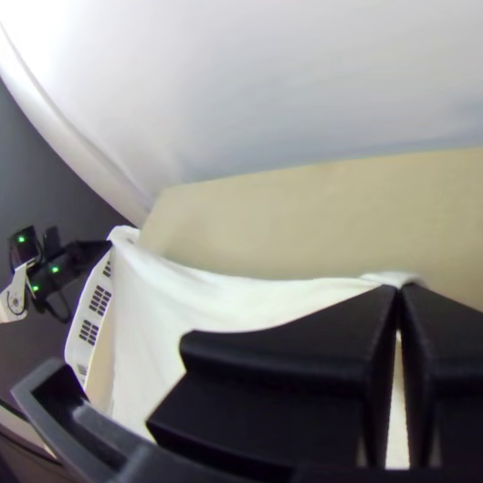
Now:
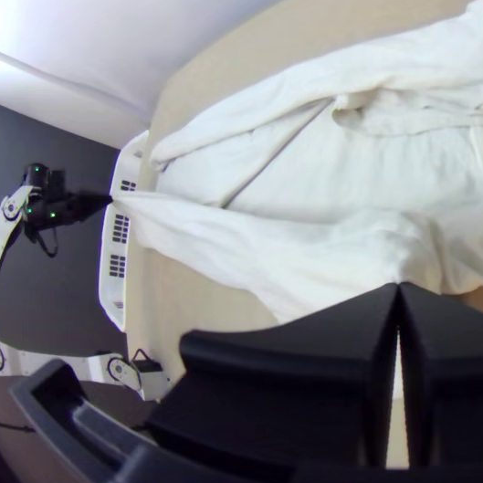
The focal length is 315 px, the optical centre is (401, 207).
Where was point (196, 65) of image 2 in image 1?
[189, 195]
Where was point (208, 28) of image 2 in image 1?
[207, 158]
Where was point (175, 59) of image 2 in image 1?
[176, 170]
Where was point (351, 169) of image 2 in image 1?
hidden
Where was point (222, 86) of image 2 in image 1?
[202, 247]
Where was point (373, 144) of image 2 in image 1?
hidden
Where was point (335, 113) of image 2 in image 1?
hidden
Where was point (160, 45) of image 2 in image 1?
[162, 151]
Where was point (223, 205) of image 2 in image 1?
hidden
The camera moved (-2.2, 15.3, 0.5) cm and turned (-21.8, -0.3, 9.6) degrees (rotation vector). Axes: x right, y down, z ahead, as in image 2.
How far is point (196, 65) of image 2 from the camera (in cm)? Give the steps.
Same point in image 1: (189, 195)
Lens distortion: too large to triangulate
Depth ≈ 52.6 cm
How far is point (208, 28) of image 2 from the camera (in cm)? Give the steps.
Same point in image 1: (207, 158)
Lens distortion: too large to triangulate
Depth ≈ 51.9 cm
